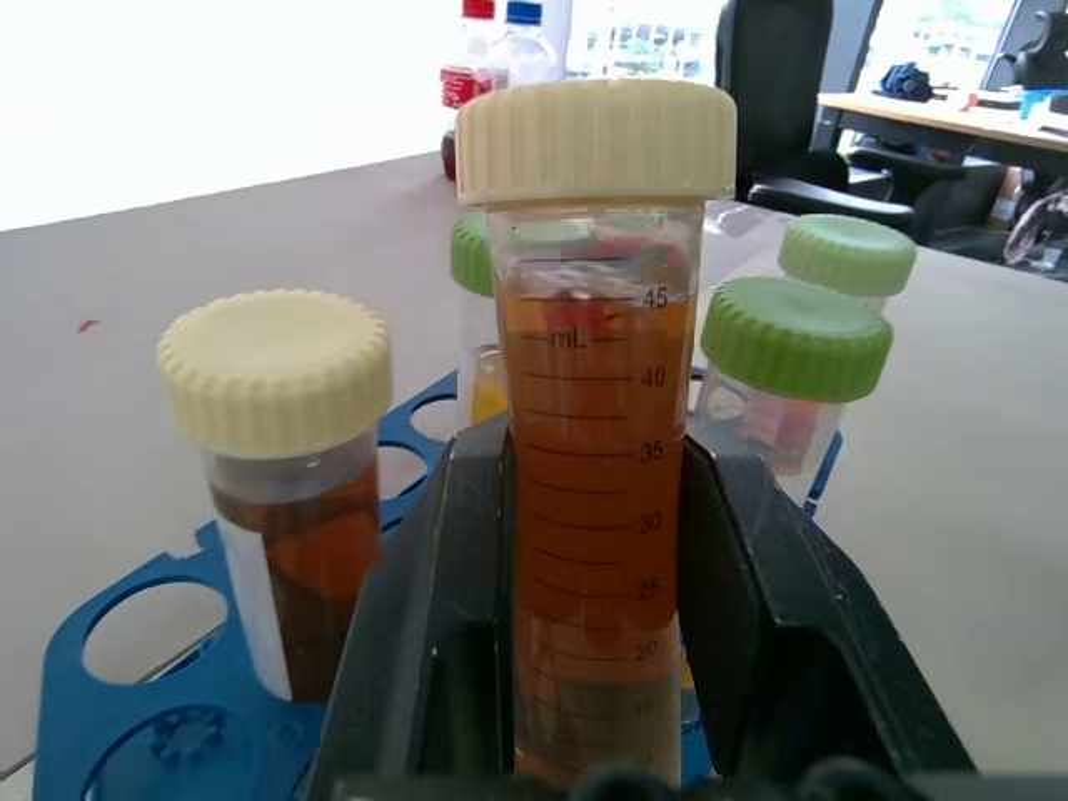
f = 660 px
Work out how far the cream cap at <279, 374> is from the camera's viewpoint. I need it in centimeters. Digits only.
9.5
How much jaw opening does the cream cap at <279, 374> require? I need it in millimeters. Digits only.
33
